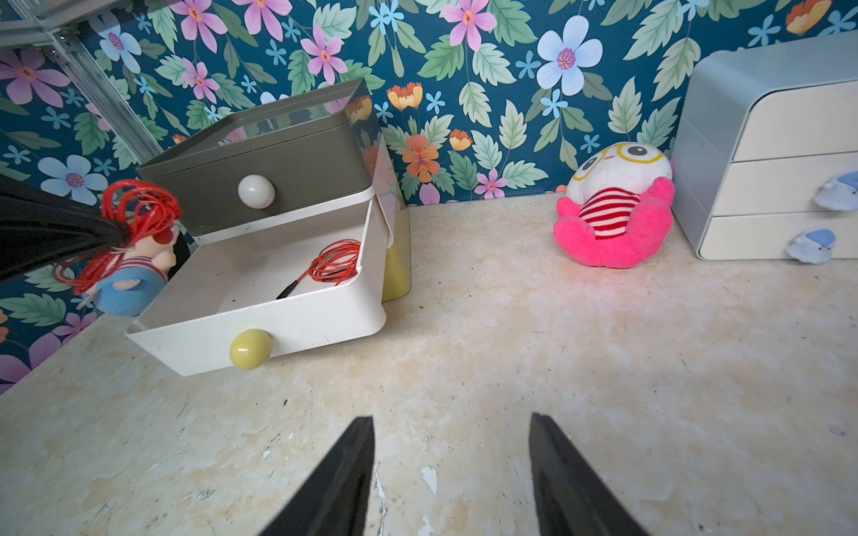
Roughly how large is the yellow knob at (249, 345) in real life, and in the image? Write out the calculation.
Real size ≈ 2.8 cm
Opposite edges: (245, 331), (257, 367)
Apparent size = √((257 − 245)² + (367 − 331)²) = 38 px
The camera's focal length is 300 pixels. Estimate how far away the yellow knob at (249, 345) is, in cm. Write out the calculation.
Depth = focal length × real size / apparent size = 300 × 2.8 / 38 = 22.1 cm
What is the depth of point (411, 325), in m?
0.355
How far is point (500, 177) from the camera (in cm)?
54.2
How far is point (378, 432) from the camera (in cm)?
27.1
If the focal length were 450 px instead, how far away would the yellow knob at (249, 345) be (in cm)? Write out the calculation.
Depth = focal length × real size / apparent size = 450 × 2.8 / 38 = 33.2 cm
